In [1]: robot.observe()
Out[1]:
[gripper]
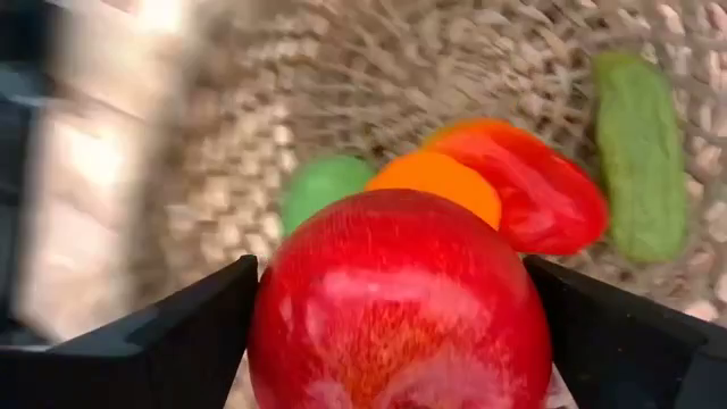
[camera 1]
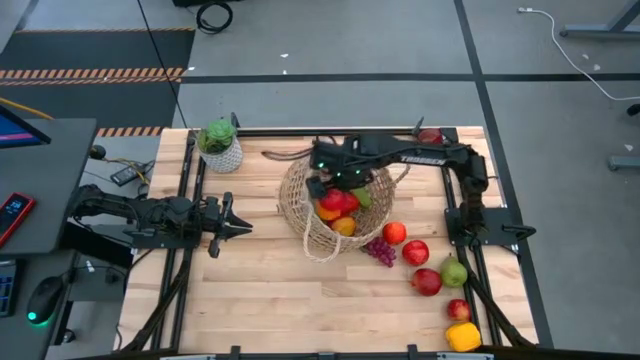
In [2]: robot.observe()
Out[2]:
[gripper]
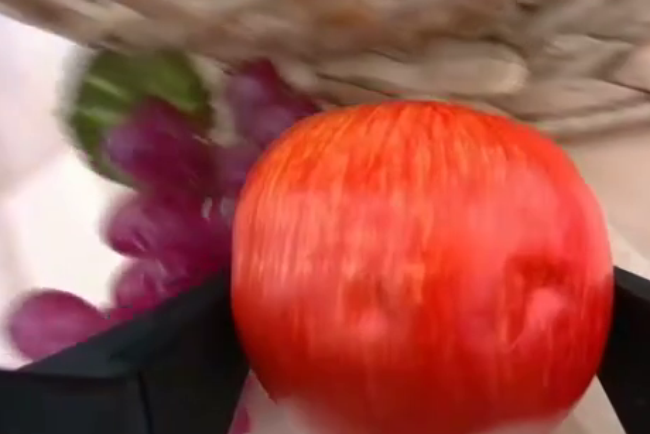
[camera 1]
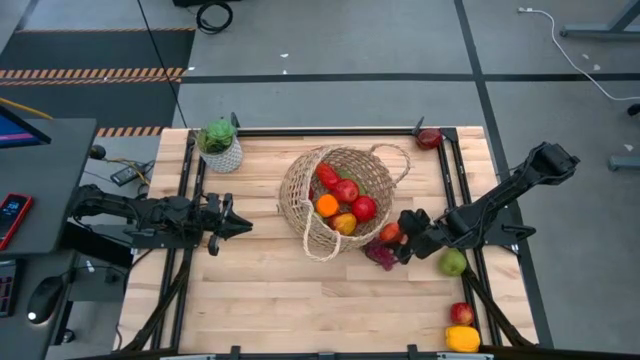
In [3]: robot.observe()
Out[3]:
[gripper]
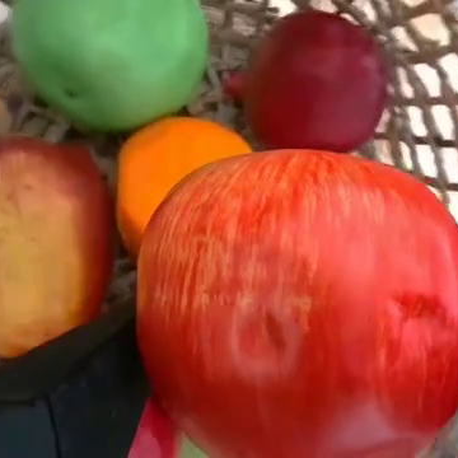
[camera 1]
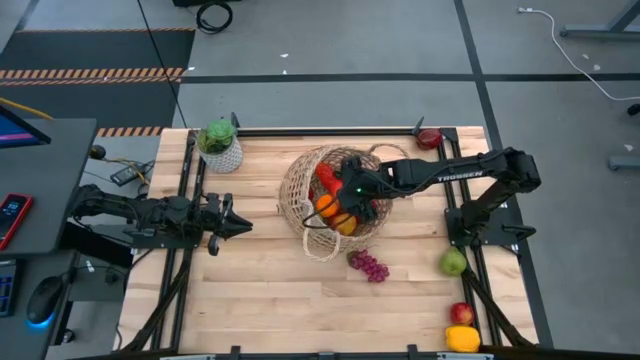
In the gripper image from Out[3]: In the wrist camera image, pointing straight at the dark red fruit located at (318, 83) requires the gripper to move up.
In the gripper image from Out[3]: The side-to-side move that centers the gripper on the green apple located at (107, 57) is 2.9 in to the left.
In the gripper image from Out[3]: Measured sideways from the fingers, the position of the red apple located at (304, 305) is 0.2 in to the left.
